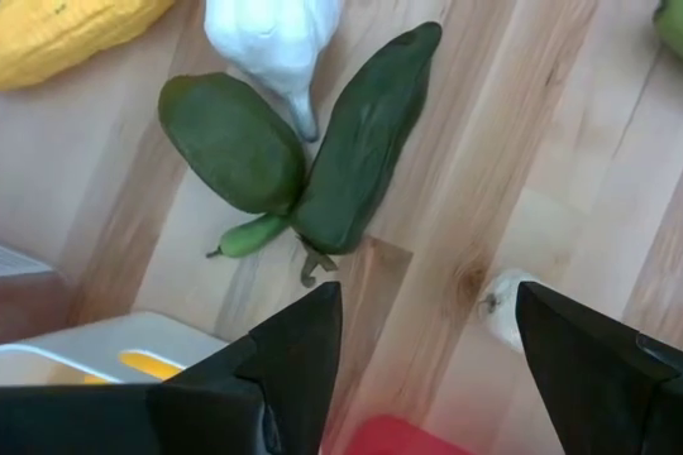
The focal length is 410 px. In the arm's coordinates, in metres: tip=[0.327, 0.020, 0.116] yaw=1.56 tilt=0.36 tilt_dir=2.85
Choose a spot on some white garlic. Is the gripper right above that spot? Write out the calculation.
White garlic: pixel (275, 37)
Where the gripper would land: (389, 265)
Gap right in the image ≈ -0.052 m
Gap up in the image ≈ 0.101 m
Image right, in the arm's axes = (cos(yaw), sin(yaw)) = (cos(1.56), sin(1.56)) = (0.011, 1.000)
Image up, in the arm's axes = (-sin(yaw), cos(yaw)) = (-1.000, 0.011)
Move = gap right × image right + gap up × image up = -0.052 × (0.011, 1.000) + 0.101 × (-1.000, 0.011) = (-0.102, -0.051) m
Target = tip + move = (0.327, 0.020) + (-0.102, -0.051) = (0.225, -0.031) m
Distance to move = √((-0.102)² + (-0.051)²) = 0.114 m
Lined up (within 0.02 m)? 0.114 ≥ 0.02, so no
